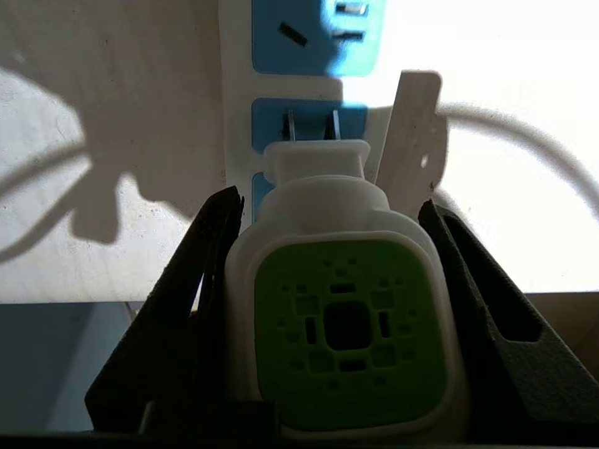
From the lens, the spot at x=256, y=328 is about 3 in away.
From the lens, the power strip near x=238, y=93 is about 5 in away.
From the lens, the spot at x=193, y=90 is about 5 in away.
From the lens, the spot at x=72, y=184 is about 6 in away.
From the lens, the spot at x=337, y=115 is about 5 in away.
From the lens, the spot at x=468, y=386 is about 3 in away.
